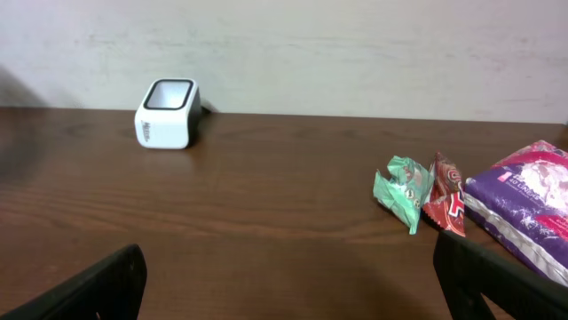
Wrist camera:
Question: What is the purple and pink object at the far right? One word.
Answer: Package

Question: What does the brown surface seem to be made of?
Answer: Dark wood

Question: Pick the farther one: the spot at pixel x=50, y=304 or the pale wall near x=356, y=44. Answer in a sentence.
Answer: The pale wall near x=356, y=44, it's more distant.

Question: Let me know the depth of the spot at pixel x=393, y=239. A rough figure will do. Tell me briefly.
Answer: Depth: 32 cm.

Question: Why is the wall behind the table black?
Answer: It's not black; it's pale.

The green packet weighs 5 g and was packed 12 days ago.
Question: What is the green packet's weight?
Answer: The green packet weighs 5 g.

